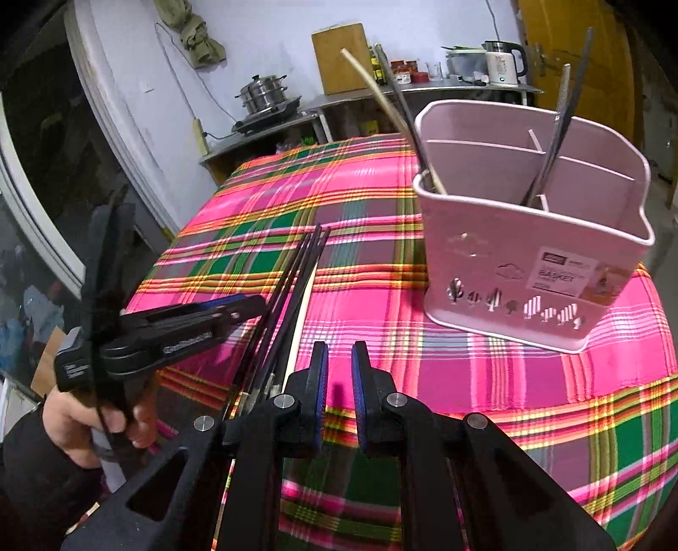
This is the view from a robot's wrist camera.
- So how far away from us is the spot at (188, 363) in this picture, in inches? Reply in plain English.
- Maybe 9.2 in.
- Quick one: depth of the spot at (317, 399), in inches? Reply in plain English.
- About 3.2 in from the camera.
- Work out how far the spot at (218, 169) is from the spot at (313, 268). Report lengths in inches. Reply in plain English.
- Around 56.3 in, point to point.
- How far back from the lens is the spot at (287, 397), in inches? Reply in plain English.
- It's 3.1 in away.
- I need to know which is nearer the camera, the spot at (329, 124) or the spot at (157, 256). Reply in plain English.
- The spot at (329, 124) is closer.
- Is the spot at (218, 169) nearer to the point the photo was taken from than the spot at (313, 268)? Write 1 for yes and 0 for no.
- 0
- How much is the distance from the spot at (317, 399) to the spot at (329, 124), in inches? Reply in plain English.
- roughly 51.6 in
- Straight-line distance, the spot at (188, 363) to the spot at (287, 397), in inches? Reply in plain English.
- Roughly 8.3 in.
